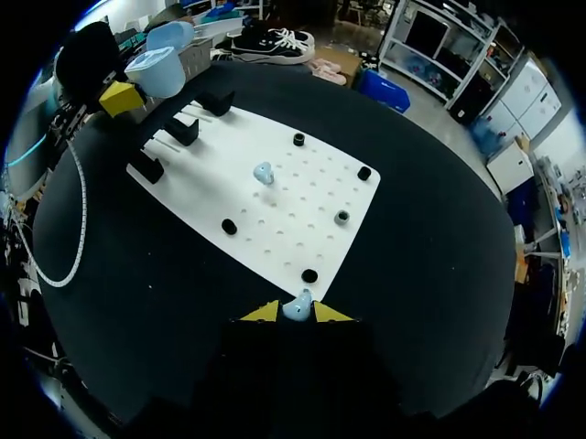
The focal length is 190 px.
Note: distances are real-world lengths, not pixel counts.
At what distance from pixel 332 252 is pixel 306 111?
20.2cm

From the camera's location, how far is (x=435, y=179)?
0.221 metres

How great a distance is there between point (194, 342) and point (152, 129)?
31.0cm

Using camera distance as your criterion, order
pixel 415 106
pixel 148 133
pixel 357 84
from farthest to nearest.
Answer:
pixel 415 106
pixel 357 84
pixel 148 133

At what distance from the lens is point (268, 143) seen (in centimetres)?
20.1

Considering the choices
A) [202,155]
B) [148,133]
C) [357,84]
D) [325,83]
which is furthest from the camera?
[357,84]

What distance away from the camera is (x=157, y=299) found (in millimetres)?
148

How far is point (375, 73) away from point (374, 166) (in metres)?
1.362

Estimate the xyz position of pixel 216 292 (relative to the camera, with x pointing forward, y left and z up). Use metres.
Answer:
(0.157, 0.072, -0.057)

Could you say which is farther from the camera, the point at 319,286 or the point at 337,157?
the point at 337,157

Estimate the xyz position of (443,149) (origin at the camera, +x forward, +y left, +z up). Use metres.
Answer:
(0.250, -0.262, 0.144)

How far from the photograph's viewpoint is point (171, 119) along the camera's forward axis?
0.176 m

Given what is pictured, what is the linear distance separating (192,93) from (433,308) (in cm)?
48.5

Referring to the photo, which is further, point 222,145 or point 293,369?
point 222,145

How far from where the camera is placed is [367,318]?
0.159 meters

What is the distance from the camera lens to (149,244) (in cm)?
16.3

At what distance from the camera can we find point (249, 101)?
239 millimetres

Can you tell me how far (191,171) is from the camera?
18.3cm

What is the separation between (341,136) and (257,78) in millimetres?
206

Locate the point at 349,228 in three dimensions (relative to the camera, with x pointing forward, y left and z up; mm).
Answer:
(176, -49, 1)

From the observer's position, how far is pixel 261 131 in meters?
0.206

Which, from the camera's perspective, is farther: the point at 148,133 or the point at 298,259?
the point at 148,133

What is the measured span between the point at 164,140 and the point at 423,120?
7.413 feet
